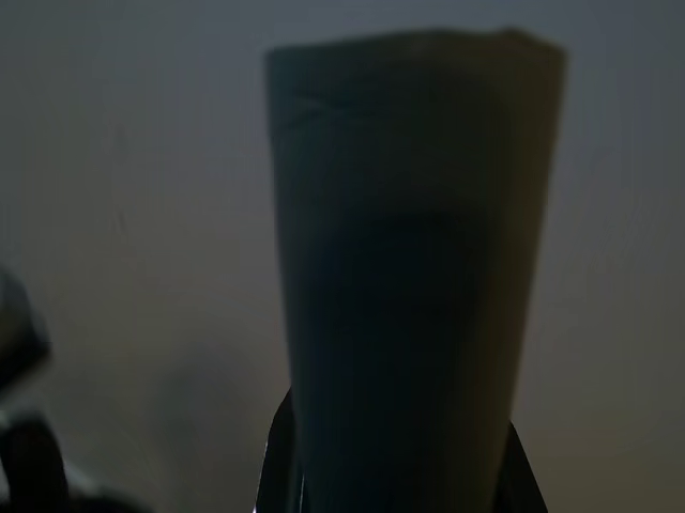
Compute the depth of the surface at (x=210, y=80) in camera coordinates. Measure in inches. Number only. 14.4
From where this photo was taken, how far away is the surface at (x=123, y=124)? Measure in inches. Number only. 17.8
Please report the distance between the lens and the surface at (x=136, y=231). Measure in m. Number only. 0.494
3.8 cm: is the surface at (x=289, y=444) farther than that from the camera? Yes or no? Yes
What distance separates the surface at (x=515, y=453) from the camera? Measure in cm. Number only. 7.3
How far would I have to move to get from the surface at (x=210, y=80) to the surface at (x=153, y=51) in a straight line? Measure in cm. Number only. 7.8
